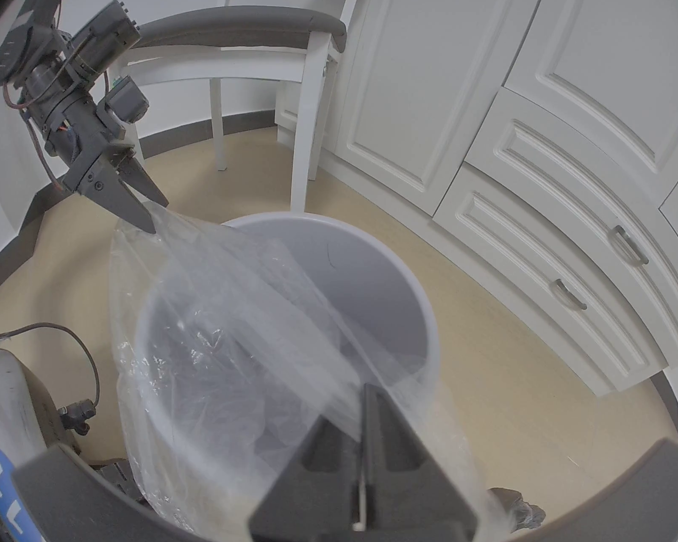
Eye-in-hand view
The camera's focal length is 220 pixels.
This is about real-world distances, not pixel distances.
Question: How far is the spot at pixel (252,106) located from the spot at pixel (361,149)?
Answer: About 71.3 cm.

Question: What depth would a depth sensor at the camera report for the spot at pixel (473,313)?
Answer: About 48.3 cm.

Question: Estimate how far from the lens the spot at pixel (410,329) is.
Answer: About 18.8 cm.

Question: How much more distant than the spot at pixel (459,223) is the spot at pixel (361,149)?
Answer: About 11.4 cm.

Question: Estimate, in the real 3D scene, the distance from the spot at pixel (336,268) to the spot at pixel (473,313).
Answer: About 42.4 cm.

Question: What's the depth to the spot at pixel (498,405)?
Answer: About 33.8 cm.

